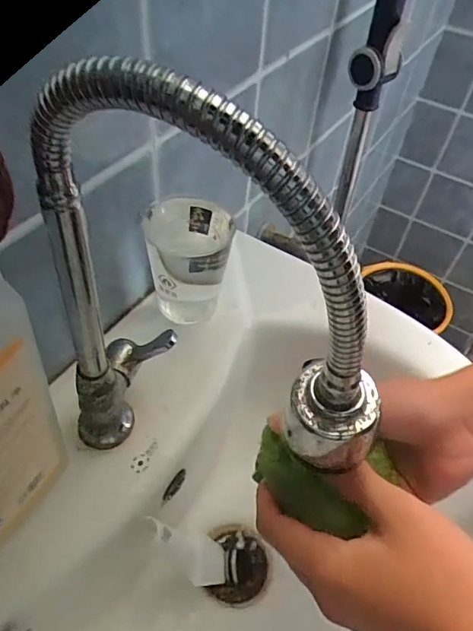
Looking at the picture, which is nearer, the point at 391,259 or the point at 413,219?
the point at 413,219

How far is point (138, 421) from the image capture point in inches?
14.72

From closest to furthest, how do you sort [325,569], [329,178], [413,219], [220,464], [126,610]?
[325,569] → [126,610] → [220,464] → [329,178] → [413,219]

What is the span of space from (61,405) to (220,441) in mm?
158

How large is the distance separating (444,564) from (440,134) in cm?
120.6

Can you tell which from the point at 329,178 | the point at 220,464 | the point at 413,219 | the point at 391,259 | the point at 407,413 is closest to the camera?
the point at 407,413

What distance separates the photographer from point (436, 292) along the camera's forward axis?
4.481ft

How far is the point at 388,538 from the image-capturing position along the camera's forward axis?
0.801 feet

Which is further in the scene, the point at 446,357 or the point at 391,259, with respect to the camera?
the point at 391,259

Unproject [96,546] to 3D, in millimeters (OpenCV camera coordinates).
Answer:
(-93, 154, 321)

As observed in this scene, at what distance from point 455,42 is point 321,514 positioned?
109.7 cm

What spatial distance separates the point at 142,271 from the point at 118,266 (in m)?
0.027

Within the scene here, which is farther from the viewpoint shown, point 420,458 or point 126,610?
point 126,610

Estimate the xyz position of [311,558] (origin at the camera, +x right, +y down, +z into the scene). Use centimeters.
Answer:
(4.0, 12.9, 25.6)

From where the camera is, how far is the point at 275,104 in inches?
19.76

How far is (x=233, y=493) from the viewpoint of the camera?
0.469 metres

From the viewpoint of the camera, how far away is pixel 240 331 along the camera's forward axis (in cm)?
45.6

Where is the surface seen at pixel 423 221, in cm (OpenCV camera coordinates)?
(48.8, -24.6, 126.0)

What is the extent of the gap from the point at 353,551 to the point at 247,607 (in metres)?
0.226

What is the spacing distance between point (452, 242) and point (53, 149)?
128.0 cm

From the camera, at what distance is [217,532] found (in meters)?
0.465

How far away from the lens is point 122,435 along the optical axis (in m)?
0.362

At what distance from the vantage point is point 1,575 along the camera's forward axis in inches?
11.40
